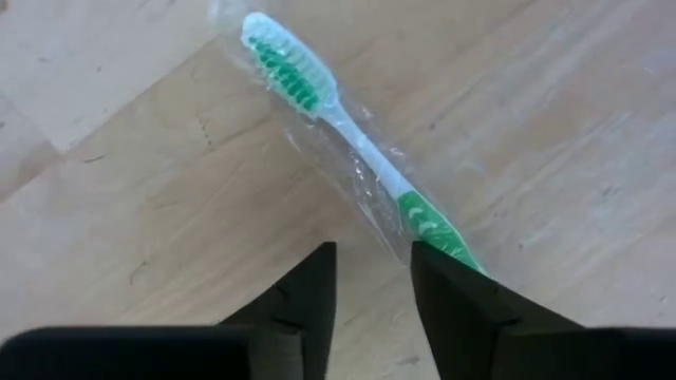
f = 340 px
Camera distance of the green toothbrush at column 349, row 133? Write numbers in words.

Four inches

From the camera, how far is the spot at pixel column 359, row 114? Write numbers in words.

Four inches

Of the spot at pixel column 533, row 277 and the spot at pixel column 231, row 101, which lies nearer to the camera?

The spot at pixel column 231, row 101

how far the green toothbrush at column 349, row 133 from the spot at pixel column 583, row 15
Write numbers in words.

Three inches

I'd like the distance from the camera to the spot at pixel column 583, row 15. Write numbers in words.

Four inches

